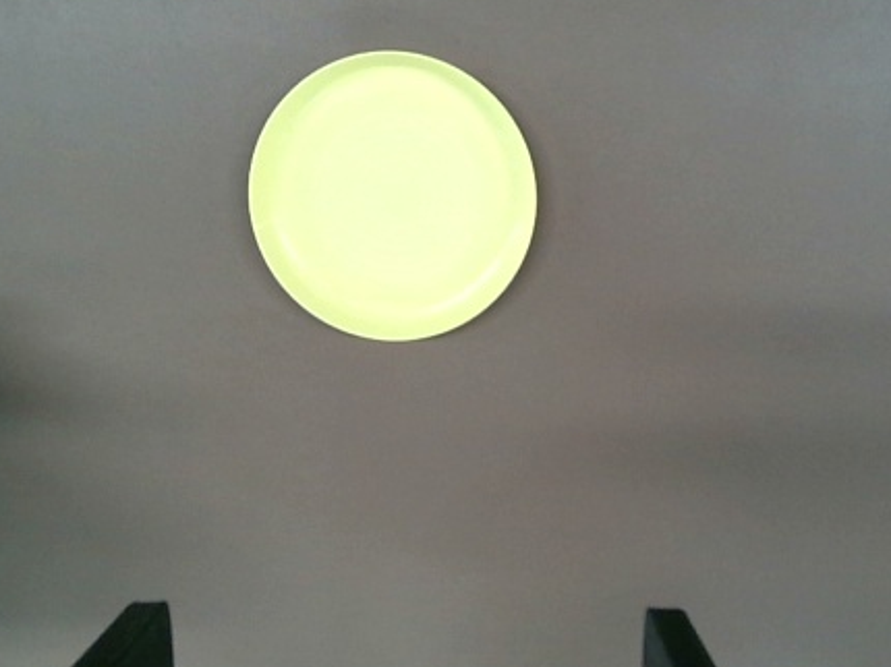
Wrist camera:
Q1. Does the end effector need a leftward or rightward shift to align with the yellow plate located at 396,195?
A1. left

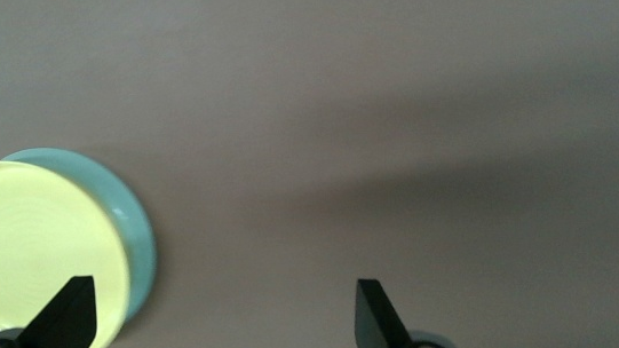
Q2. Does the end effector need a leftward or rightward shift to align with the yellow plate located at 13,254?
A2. left

